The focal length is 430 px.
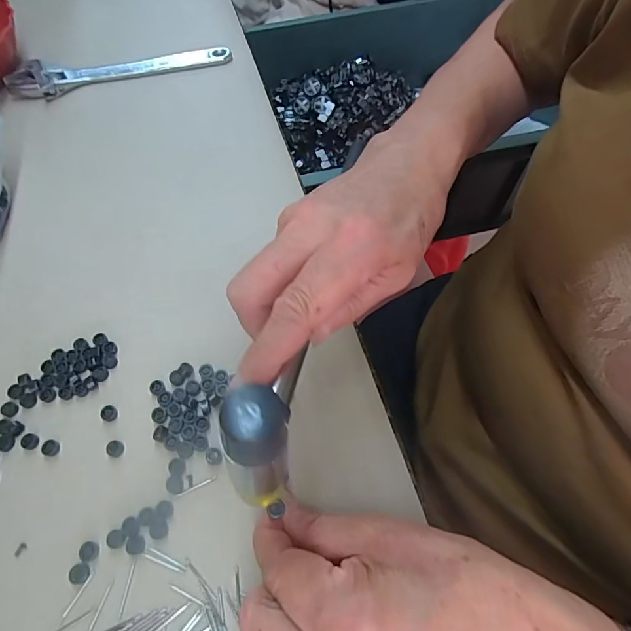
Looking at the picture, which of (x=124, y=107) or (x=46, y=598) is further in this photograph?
(x=124, y=107)

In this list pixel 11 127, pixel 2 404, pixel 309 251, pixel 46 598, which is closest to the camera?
pixel 309 251

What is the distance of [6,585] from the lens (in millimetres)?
223

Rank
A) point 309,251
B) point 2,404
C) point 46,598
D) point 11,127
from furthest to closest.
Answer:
point 11,127 > point 2,404 > point 46,598 > point 309,251

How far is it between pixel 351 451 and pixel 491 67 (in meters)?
0.269

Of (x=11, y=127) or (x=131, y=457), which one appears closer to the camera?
(x=131, y=457)

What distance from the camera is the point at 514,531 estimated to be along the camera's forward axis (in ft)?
0.896

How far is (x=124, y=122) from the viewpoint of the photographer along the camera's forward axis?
1.492 ft

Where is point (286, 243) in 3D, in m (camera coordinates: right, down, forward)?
(-0.014, -0.033, 0.191)

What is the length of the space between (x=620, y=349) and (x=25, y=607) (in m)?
0.304

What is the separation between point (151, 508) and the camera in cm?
24.0

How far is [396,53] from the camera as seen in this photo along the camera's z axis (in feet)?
2.321

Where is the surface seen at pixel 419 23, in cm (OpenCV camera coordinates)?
(16.3, -46.7, 66.9)

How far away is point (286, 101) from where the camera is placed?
2.078ft

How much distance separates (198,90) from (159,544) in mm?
442

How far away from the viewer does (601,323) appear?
0.668ft

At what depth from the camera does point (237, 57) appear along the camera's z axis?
0.453 metres

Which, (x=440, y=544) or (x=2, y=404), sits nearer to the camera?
(x=440, y=544)

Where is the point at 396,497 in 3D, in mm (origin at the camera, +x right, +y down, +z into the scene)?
(42, 97, 253)

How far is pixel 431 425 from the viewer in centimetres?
31.8

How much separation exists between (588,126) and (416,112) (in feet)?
0.304

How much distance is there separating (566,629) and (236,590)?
14.1cm

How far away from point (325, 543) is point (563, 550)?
130 millimetres
